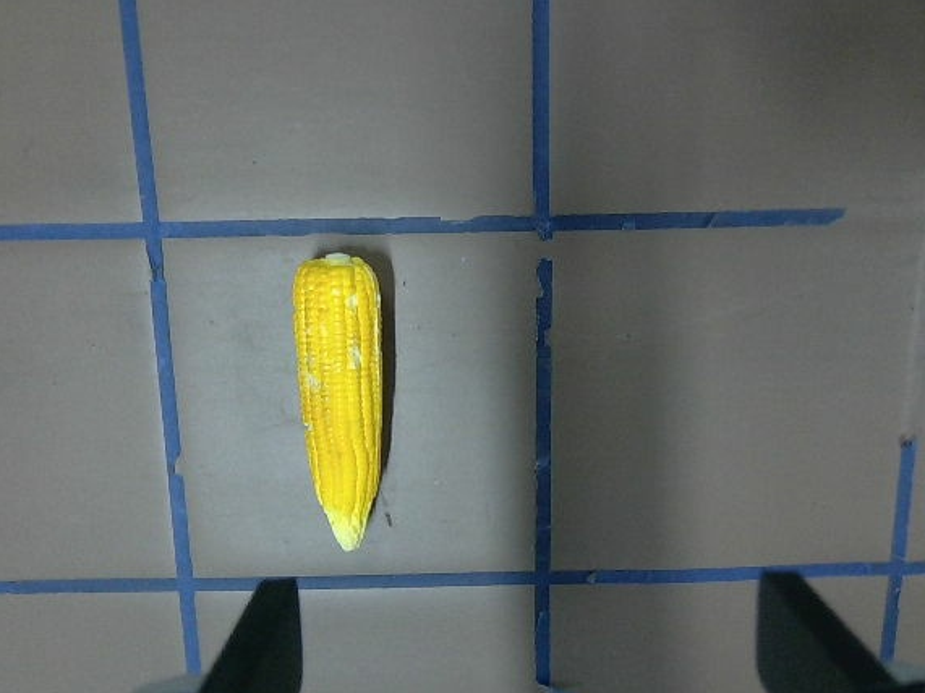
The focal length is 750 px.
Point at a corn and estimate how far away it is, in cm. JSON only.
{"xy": [336, 287], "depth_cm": 41.8}
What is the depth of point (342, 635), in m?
0.511
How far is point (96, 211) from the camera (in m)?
0.451
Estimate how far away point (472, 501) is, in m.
0.492
